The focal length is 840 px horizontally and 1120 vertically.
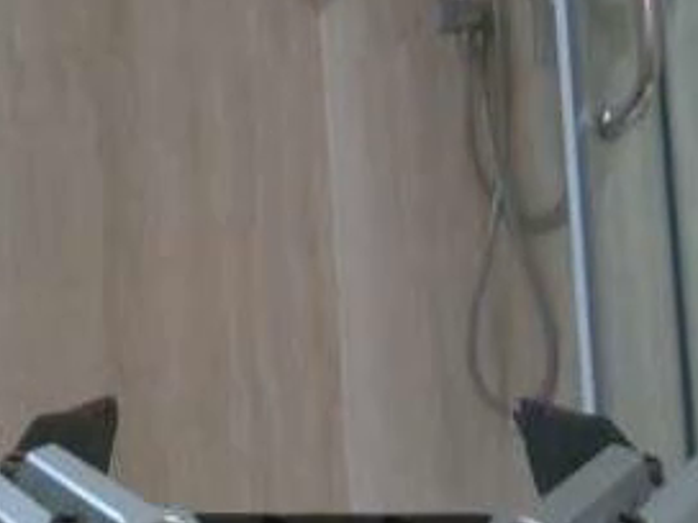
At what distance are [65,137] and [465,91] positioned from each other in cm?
55.5

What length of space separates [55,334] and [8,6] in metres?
0.337

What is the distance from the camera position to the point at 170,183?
47.90 inches

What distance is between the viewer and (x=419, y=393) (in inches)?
49.66

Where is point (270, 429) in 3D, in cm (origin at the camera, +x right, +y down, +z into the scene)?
(-11.9, 18.7, 128.2)

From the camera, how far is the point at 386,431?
129.1 cm

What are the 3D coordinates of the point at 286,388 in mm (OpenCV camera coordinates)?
(-98, 144, 1309)

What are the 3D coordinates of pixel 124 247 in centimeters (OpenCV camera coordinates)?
(-31.7, -1.6, 116.6)

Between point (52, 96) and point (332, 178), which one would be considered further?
point (332, 178)

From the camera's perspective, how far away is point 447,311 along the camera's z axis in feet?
3.995

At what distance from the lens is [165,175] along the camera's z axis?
1.211 meters

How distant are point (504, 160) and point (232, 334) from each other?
0.447 meters

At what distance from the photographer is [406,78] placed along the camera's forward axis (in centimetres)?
125.4

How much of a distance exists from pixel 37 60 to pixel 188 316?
35.0 centimetres

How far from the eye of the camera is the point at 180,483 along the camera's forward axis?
117.7 centimetres

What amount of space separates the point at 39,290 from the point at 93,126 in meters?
0.191

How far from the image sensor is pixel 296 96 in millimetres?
1356

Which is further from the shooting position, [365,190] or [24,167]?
[365,190]

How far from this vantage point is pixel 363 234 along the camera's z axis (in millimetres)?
1344

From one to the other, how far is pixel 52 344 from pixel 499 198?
61.0 centimetres
